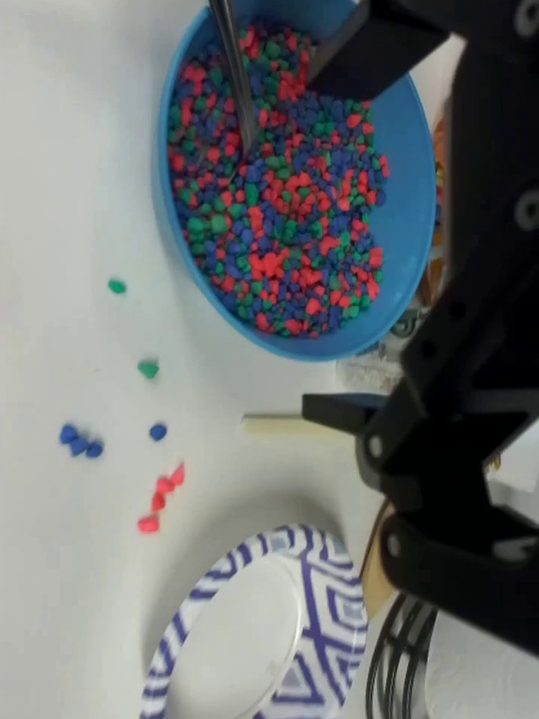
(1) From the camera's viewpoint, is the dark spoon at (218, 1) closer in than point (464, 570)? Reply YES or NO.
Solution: NO
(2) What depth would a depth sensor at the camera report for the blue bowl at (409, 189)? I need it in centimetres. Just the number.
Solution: 31.8
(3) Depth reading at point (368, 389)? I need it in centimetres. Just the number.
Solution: 34.8
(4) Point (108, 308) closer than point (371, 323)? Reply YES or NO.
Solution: YES
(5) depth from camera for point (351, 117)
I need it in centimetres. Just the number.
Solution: 30.5
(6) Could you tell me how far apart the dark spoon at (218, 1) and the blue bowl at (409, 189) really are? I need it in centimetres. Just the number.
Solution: 15.4
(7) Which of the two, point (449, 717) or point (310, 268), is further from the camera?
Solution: point (449, 717)
